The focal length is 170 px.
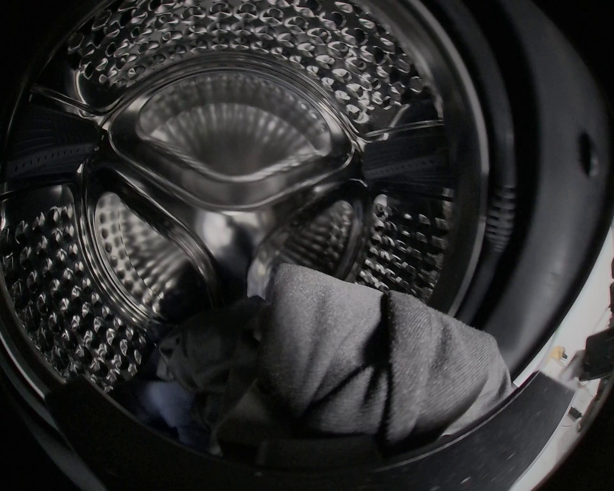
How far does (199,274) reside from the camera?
214 mm

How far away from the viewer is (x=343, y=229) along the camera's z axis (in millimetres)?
329

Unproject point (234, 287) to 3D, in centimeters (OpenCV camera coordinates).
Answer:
(-10.2, 6.2, 22.5)

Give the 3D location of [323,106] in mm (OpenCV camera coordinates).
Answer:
(30, -229, 225)

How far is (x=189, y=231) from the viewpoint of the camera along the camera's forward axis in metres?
0.193

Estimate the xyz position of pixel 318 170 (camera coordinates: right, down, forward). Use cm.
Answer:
(1.9, -11.7, 24.4)

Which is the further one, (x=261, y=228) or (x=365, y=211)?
(x=365, y=211)

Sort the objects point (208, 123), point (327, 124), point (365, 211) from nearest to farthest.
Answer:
point (208, 123), point (327, 124), point (365, 211)

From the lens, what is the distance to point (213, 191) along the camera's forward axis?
0.186m

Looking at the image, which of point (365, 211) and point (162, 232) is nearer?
point (162, 232)

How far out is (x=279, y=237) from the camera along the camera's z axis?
0.239m

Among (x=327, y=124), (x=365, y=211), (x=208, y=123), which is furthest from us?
(x=365, y=211)

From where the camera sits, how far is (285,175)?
0.713ft

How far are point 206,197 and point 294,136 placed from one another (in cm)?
15.6

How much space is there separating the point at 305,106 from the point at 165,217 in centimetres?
26.6

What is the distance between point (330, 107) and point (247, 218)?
22.9 centimetres

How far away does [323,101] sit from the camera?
22.1 cm

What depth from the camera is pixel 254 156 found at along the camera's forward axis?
7.74 inches

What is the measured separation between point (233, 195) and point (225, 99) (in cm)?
14.0

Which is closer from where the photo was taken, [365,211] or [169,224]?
[169,224]

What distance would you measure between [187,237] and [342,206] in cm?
26.1

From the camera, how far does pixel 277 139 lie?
0.696ft

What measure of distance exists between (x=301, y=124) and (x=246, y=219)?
0.172 metres
